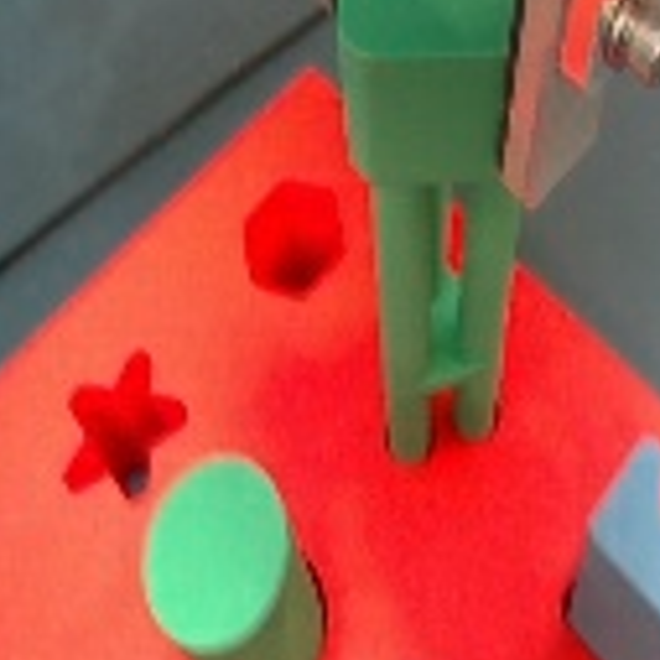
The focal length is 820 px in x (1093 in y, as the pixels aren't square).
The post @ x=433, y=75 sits 5 in from the camera.
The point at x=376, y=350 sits 10 in from the camera.
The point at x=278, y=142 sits 12 in from the camera.
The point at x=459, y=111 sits 5 in from the camera.
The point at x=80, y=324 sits 11 in from the camera.
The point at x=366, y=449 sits 10 in from the camera.
